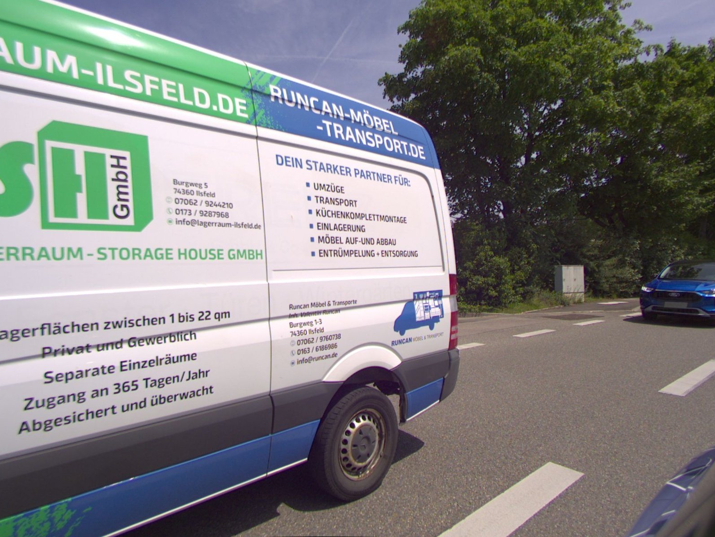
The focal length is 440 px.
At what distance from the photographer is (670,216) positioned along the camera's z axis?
20079 mm

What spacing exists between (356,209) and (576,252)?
17.9 meters

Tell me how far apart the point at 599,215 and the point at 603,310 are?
315 inches

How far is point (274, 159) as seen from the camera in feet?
8.18

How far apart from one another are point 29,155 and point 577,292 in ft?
58.8

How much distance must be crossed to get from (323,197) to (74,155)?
1370mm

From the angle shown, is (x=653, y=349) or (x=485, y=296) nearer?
(x=653, y=349)

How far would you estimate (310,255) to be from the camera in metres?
2.62

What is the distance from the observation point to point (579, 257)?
731 inches

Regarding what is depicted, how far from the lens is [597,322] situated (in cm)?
1189

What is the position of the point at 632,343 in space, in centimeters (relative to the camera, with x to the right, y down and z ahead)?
(515, 136, 881)

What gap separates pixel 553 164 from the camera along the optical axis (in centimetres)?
1850

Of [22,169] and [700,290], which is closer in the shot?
[22,169]

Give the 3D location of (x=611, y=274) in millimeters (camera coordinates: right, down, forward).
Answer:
(10240, 227, 18839)

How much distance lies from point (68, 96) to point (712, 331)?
42.4 feet

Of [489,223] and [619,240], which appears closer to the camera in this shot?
[489,223]

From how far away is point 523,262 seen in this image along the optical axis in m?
16.3

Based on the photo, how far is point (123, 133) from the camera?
1.91m

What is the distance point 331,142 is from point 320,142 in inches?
3.6

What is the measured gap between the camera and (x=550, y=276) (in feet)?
55.9

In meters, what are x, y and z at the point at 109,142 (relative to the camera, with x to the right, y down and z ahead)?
(-1.10, -0.54, 1.88)

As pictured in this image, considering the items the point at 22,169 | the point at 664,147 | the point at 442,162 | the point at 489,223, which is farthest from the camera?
the point at 664,147

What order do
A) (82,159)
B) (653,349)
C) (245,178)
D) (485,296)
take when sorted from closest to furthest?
1. (82,159)
2. (245,178)
3. (653,349)
4. (485,296)
